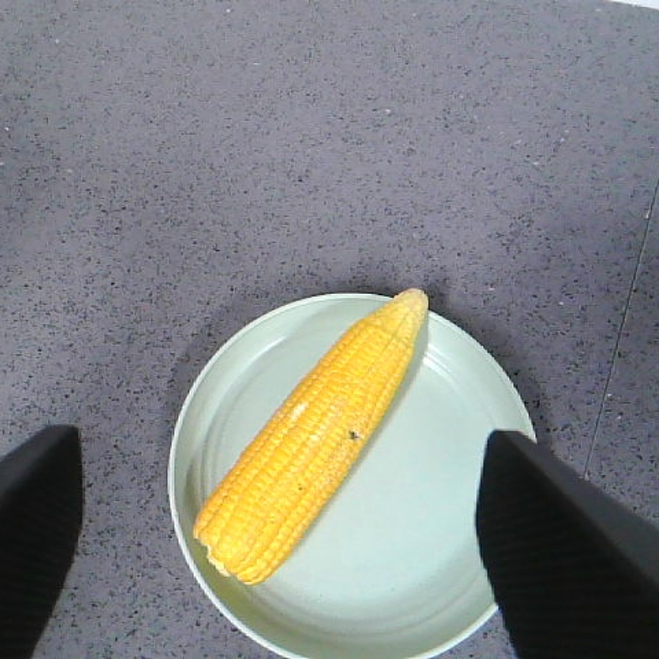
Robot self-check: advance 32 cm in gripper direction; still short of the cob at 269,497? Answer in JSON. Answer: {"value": false}
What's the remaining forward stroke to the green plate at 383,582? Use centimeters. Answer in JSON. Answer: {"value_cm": 17.7}
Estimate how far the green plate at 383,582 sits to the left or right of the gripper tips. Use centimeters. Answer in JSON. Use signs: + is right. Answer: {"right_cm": 5.1}
